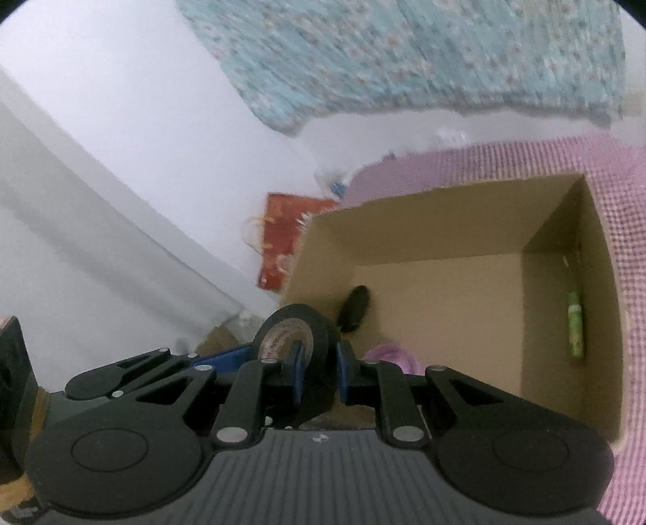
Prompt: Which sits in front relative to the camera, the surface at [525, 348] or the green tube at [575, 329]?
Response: The green tube at [575, 329] is in front.

